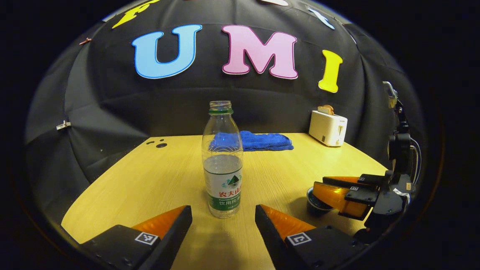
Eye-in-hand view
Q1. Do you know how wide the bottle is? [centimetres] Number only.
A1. 5.4

